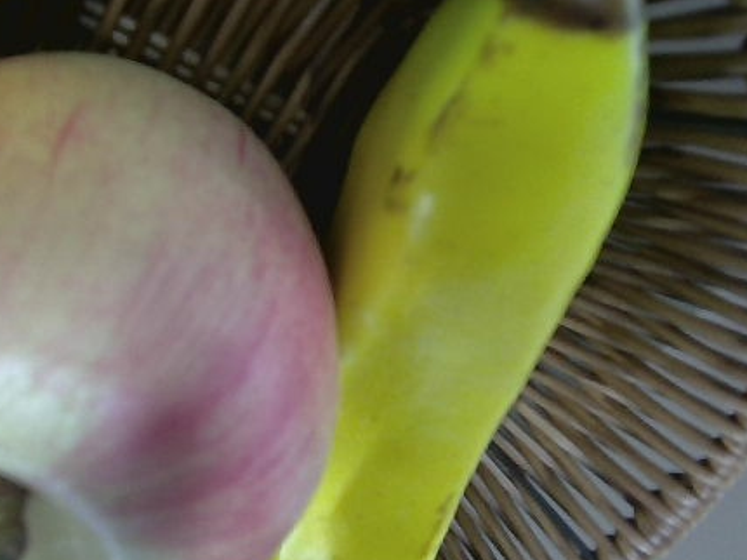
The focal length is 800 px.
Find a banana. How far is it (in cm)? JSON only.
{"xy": [485, 185], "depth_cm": 10.5}
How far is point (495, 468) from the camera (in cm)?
18.8
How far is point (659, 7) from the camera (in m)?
0.11
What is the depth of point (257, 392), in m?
0.09
